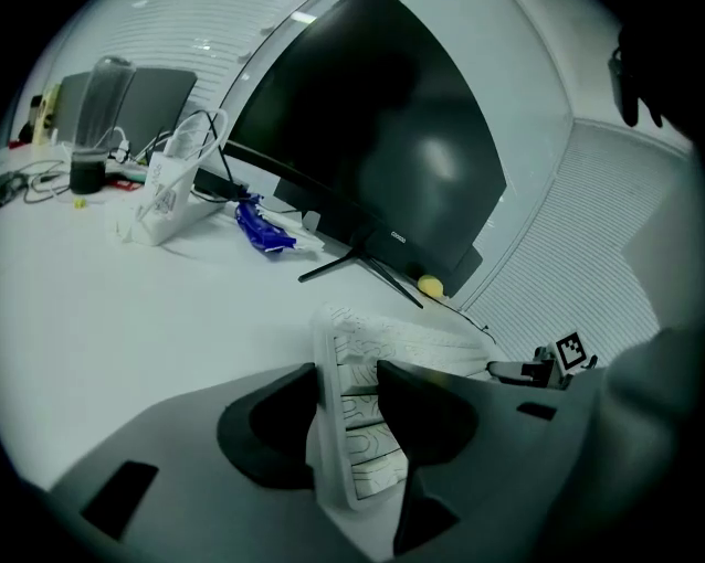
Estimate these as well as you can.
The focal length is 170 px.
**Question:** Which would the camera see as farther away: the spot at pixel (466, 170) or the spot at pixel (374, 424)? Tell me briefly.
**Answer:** The spot at pixel (466, 170), I'd say.

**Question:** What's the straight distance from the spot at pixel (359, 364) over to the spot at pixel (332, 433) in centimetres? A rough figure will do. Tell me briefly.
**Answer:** Roughly 5 cm in a straight line.

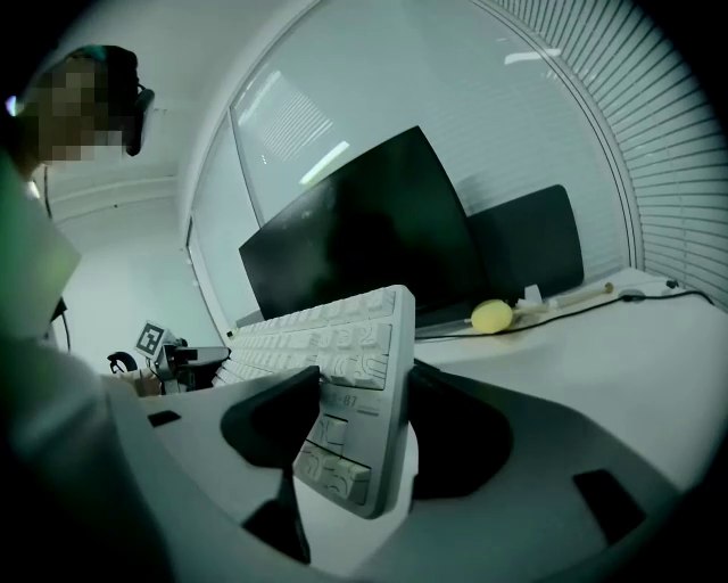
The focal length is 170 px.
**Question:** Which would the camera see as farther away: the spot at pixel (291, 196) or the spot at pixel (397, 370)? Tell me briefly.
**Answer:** The spot at pixel (291, 196), I'd say.

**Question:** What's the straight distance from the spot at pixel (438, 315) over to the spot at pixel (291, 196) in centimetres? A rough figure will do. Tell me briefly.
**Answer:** Roughly 67 cm in a straight line.

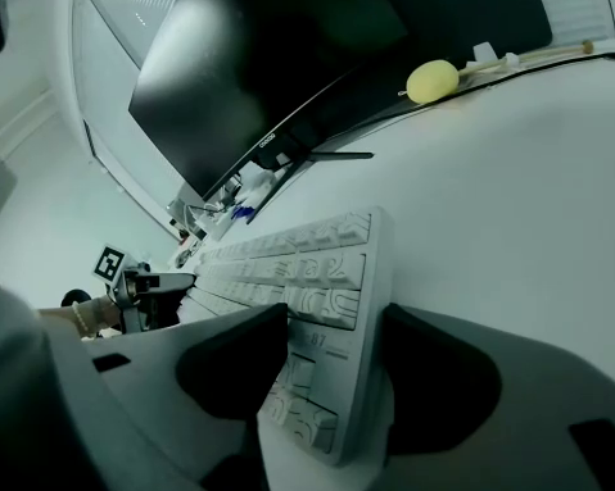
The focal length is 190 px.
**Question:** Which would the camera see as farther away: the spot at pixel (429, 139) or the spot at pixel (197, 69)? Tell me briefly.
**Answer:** The spot at pixel (197, 69), I'd say.

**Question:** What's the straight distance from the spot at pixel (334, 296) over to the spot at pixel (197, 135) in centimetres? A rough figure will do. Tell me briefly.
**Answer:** Roughly 48 cm in a straight line.

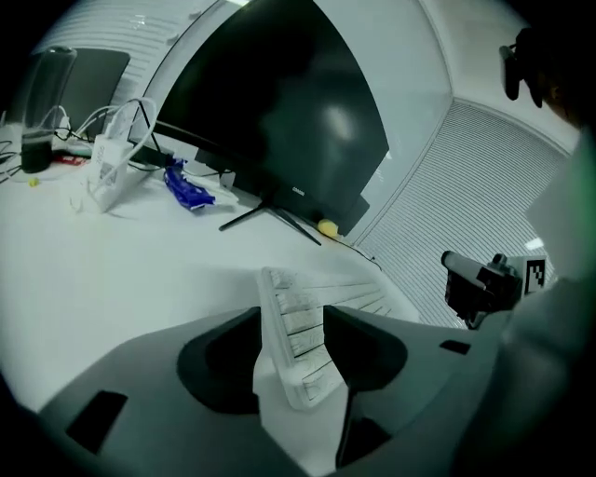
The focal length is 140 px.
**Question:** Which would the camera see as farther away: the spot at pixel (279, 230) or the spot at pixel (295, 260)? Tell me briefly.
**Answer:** The spot at pixel (279, 230), I'd say.

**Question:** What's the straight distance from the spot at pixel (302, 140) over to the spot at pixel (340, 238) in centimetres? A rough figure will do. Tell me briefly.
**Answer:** Roughly 56 cm in a straight line.

